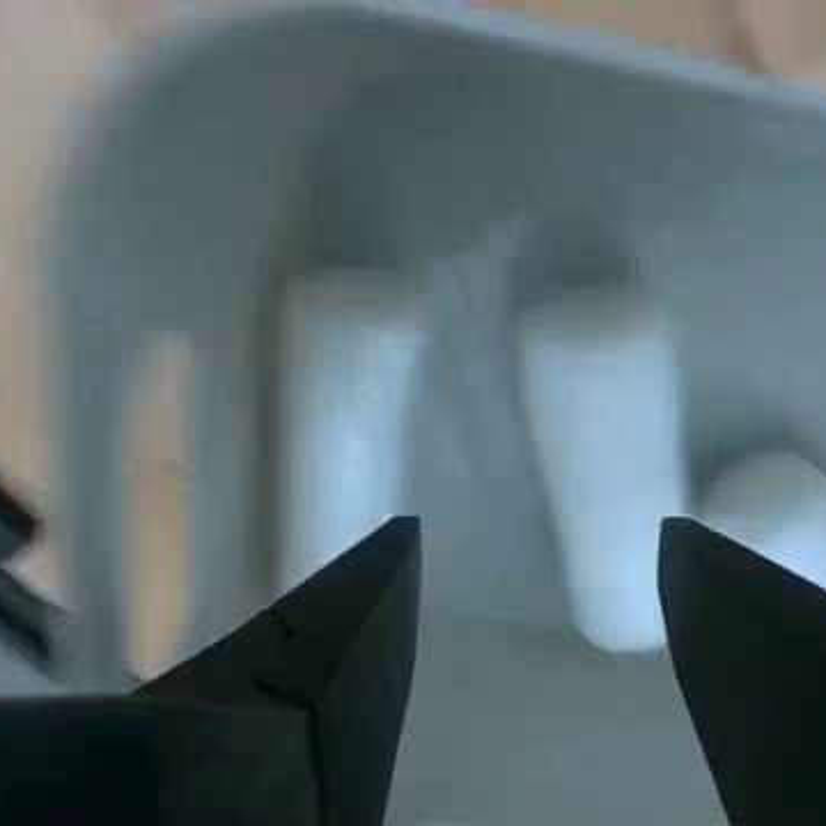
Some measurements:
Question: What is the real-world size of the white roll near x=597, y=363 at its longest?
1. 3.3 inches 2. 6.5 inches 3. 1.6 inches 4. 0.8 inches
Answer: 1

Question: I'm about to grab the white roll near x=597, y=363. How wide is it? In inches, please.
Answer: 1.2 inches

